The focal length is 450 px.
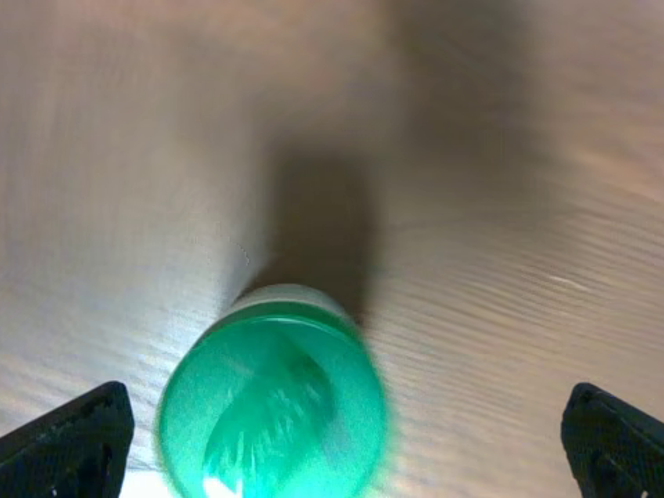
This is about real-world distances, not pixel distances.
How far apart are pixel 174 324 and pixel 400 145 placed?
136mm

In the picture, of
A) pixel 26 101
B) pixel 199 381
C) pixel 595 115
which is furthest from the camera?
pixel 595 115

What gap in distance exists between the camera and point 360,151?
0.217 metres

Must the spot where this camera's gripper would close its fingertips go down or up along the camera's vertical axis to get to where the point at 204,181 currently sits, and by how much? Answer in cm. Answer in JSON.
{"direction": "up", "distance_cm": 6.5}

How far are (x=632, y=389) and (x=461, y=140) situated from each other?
0.521 feet

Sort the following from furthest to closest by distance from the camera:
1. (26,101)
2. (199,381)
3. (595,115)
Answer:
(595,115) → (26,101) → (199,381)

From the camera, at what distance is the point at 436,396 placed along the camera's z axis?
22.1 cm

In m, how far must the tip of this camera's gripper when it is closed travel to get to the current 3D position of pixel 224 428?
0.048

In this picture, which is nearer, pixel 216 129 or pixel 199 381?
pixel 199 381

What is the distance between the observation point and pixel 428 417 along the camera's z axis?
0.221 meters

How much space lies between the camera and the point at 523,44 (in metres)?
0.222

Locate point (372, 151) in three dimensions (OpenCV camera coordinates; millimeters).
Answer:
(20, -47, 217)

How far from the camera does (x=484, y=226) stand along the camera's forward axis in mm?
222

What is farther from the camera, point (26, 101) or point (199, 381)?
point (26, 101)

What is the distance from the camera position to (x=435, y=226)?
0.220m

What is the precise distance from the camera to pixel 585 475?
0.282 ft

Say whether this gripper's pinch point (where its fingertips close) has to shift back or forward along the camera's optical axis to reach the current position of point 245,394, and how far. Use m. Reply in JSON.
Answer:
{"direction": "forward", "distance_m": 0.032}

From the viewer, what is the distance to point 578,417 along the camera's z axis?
0.290 feet

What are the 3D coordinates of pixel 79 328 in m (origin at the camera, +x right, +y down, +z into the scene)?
(-0.115, 0.036, 0.208)

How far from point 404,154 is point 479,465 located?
160 millimetres

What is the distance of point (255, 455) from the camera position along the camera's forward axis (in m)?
0.126

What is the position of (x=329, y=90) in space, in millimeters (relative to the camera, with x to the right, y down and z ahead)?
(-1, -76, 216)

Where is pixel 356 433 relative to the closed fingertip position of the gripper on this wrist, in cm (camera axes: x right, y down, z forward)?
(0.5, 2.0, 3.5)

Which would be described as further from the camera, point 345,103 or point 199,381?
point 345,103

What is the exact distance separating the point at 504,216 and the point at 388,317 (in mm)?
77

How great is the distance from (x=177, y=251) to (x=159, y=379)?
0.060m

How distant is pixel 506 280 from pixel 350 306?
80 mm
